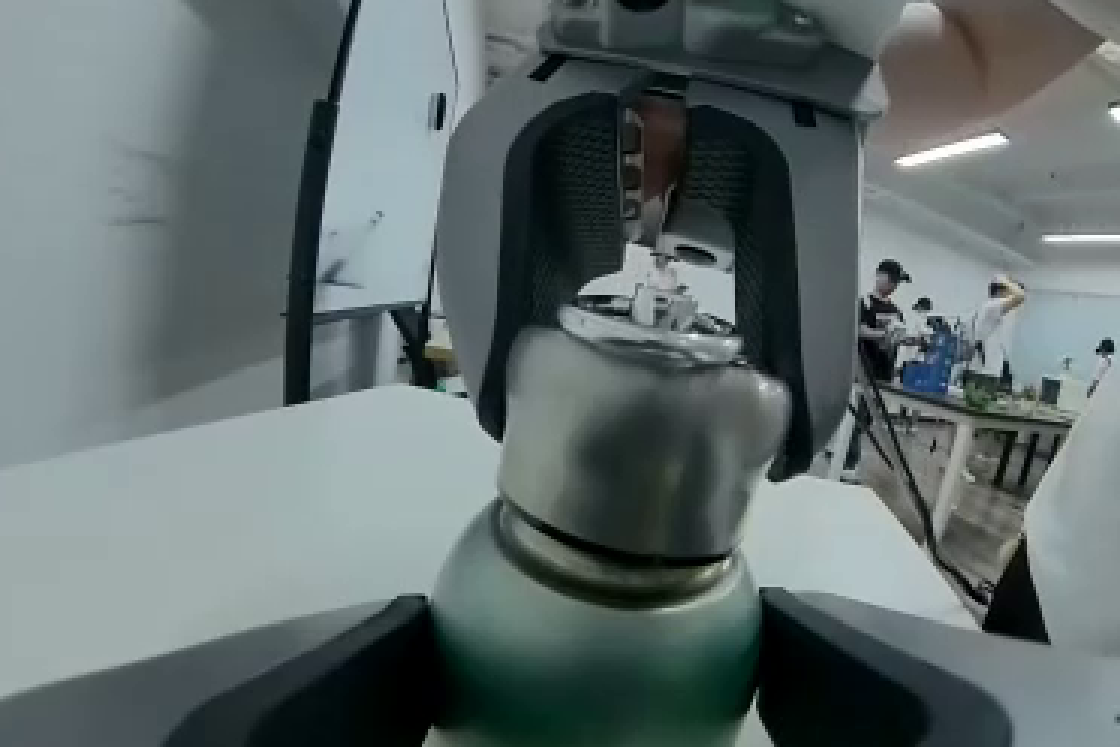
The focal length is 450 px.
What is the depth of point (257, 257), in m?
0.912
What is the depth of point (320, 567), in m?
0.207
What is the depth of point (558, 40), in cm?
11.8
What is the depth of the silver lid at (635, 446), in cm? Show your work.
Real size ≈ 3.8 cm
Edge pixels: (612, 557), (656, 353)
Size in the image = sqrt((656 - 612)^2 + (557 - 353)^2) = 209 px
Distance from the camera = focal length * real size / size in the image = 450 * 3.8 / 209 = 8.2 cm
